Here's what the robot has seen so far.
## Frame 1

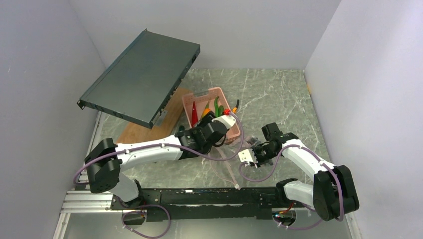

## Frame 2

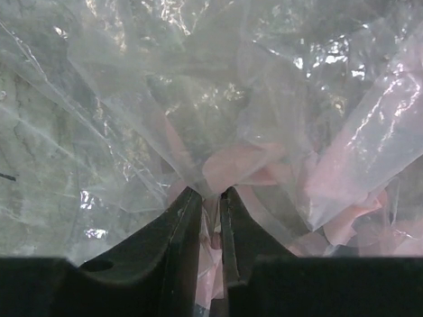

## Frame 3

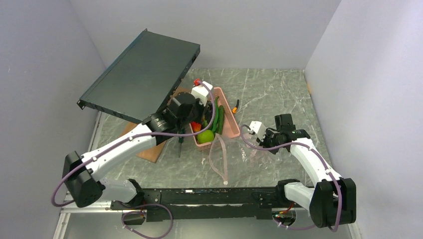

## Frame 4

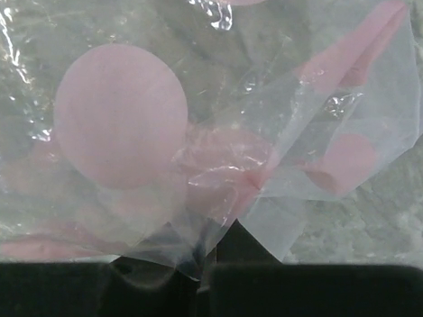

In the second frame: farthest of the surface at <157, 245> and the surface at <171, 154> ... the surface at <171, 154>
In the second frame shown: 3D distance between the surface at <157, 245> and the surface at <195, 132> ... 8.0 cm
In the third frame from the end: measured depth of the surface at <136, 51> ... 14.9 cm
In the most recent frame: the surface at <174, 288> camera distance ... 4.8 cm
